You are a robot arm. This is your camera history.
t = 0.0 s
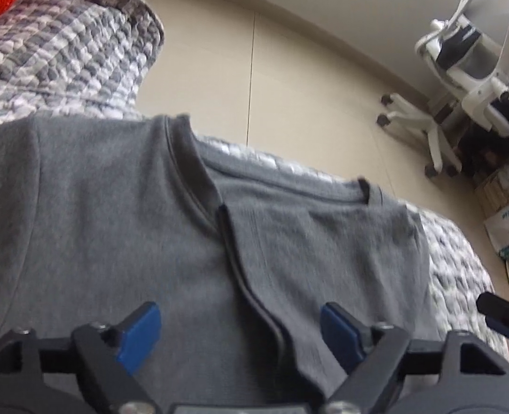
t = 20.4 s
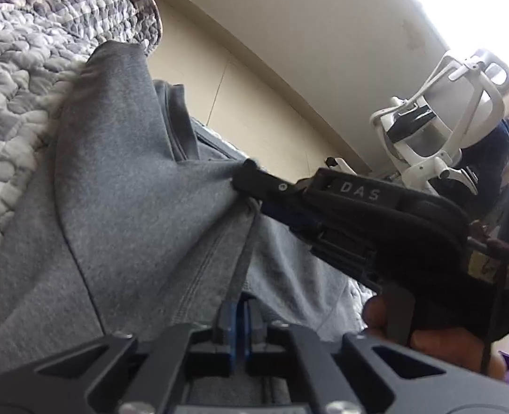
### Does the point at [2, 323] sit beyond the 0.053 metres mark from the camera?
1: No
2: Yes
2: Yes

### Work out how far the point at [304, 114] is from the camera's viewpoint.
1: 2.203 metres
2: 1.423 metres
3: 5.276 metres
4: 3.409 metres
1: 2.203 metres

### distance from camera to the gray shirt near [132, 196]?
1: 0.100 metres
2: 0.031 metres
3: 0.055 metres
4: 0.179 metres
4: 0.179 metres

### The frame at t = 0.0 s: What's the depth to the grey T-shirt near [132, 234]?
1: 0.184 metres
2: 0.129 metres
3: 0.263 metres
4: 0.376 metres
1: 0.184 metres

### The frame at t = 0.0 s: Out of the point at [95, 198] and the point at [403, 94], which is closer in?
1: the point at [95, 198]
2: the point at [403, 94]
1: the point at [95, 198]

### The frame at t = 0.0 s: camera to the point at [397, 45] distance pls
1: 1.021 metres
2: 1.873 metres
2: 1.873 metres

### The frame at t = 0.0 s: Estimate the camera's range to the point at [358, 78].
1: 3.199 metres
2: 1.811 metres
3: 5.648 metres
2: 1.811 metres

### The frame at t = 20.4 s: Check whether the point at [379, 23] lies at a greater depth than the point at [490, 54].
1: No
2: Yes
2: Yes

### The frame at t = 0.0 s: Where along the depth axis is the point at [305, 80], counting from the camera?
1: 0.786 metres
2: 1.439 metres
2: 1.439 metres

